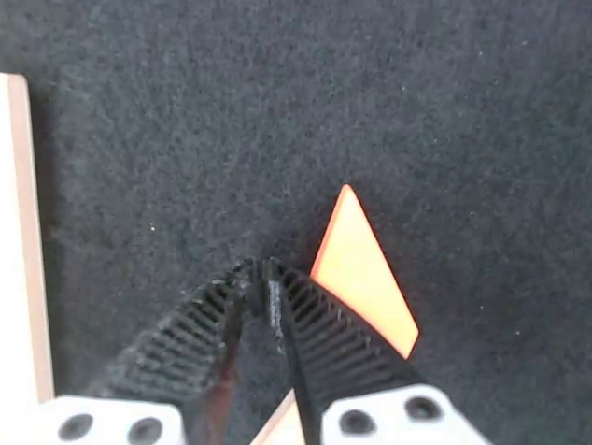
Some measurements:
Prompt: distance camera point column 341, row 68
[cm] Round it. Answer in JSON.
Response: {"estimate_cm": 11}

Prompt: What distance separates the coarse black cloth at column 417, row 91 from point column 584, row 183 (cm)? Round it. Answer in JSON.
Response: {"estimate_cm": 5}

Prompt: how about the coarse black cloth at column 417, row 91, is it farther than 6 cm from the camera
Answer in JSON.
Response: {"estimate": true}

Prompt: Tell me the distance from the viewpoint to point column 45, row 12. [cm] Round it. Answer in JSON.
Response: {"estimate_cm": 11}

